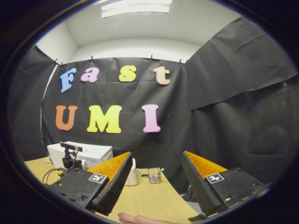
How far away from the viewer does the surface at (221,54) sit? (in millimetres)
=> about 526 millimetres
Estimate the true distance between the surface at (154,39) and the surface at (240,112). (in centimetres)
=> about 195.4 centimetres
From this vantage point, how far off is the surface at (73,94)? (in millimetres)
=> about 888 millimetres
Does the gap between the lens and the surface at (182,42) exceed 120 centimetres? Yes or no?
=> yes
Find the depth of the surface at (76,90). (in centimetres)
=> about 90.6 centimetres
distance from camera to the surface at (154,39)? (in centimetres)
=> about 145.1 centimetres
